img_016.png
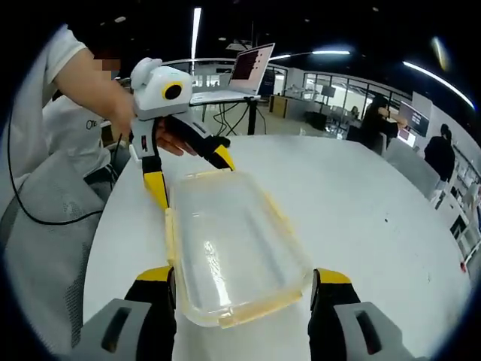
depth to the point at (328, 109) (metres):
3.92
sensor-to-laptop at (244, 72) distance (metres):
0.55
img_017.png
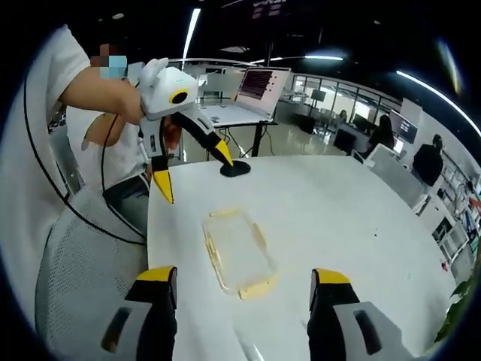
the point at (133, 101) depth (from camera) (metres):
0.18
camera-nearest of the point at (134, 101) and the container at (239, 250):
point at (134, 101)
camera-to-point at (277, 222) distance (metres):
0.36
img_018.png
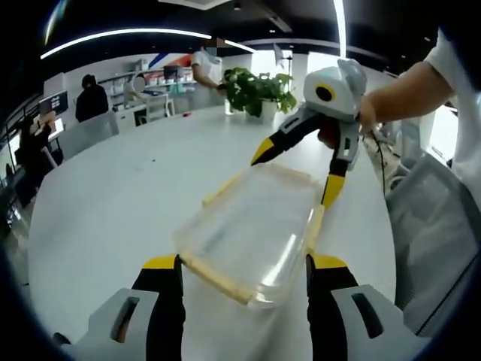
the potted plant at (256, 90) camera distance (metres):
0.62
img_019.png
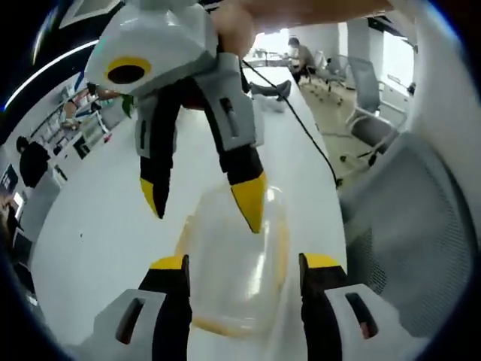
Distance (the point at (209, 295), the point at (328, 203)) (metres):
0.24
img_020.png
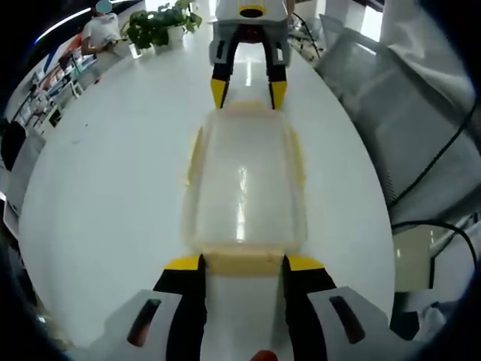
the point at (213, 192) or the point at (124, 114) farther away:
point at (124, 114)
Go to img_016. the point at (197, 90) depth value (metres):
4.68
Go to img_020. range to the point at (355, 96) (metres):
0.24
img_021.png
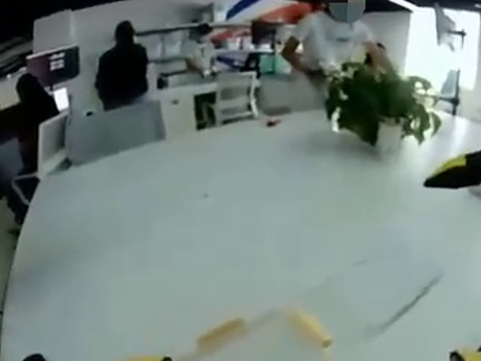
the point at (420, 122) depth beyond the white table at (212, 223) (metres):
0.19
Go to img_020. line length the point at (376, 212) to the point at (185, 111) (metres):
0.29
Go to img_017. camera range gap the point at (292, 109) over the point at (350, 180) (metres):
3.66
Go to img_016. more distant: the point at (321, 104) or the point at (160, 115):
point at (321, 104)
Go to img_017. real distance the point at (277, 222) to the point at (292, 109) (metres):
4.95
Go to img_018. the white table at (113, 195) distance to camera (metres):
0.25
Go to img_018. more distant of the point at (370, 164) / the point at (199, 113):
point at (199, 113)
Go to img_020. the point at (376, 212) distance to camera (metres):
0.14
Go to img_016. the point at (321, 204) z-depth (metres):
0.29
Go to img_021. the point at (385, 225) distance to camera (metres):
0.48
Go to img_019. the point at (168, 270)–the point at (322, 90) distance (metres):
4.02
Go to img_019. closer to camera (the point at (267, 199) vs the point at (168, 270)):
point at (168, 270)
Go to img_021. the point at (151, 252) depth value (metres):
0.48
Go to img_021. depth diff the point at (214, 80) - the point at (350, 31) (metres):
1.69
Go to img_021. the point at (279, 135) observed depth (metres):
1.06
